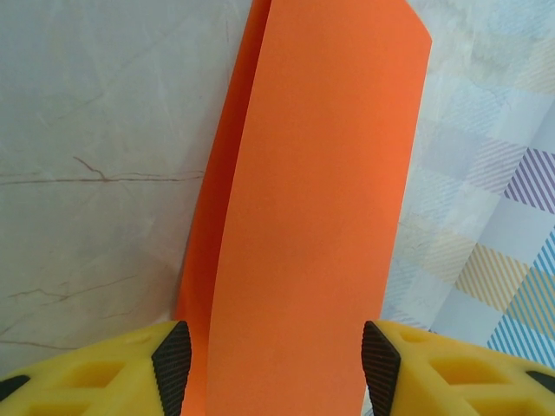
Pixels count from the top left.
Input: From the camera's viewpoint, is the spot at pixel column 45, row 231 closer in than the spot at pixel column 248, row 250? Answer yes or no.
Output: Yes
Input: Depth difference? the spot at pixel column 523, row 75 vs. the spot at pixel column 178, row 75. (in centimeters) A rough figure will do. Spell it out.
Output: Twenty-two centimetres
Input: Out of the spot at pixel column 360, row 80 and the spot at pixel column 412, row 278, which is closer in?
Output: The spot at pixel column 360, row 80
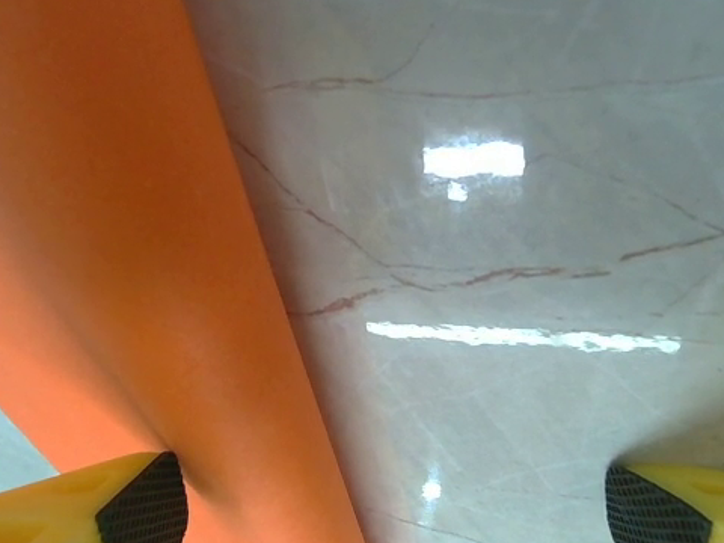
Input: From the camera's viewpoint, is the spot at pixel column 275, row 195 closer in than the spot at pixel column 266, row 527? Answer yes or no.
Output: Yes
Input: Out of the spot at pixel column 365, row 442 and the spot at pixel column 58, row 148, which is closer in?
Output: The spot at pixel column 58, row 148
